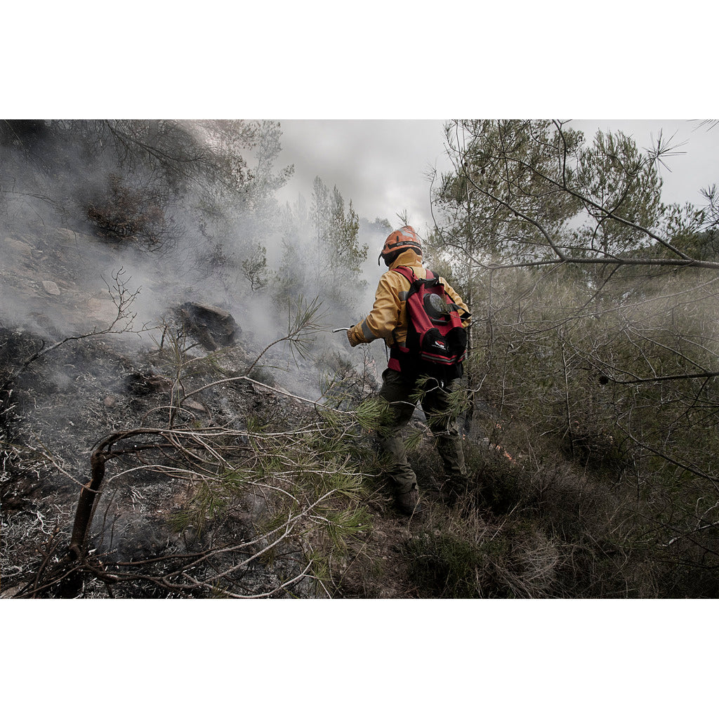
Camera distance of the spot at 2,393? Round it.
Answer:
approx. 1.5 metres
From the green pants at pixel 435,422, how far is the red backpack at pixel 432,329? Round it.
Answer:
approx. 0.5 metres
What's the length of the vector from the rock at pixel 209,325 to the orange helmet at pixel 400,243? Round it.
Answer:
approx. 1.3 metres
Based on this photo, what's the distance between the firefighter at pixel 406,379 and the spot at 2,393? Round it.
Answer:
approx. 1.8 metres
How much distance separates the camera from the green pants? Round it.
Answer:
approx. 1.8 metres
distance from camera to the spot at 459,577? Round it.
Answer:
approx. 1.4 metres
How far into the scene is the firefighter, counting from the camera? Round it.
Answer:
approx. 1.9 metres
